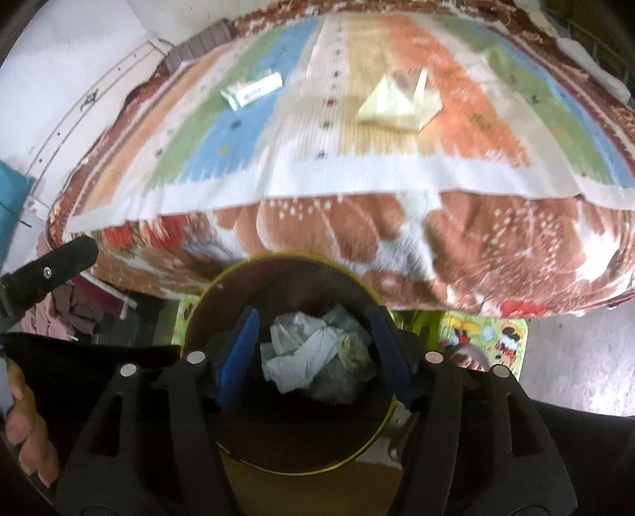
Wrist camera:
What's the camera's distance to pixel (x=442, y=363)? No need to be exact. 7 centimeters.
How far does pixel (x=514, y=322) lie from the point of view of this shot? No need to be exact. 37 centimeters.
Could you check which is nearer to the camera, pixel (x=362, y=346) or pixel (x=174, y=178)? Pixel (x=174, y=178).
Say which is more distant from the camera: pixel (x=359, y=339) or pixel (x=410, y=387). Pixel (x=359, y=339).
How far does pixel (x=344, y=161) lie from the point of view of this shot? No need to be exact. 23 centimeters.
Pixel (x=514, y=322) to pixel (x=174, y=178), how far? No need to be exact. 68 centimeters.
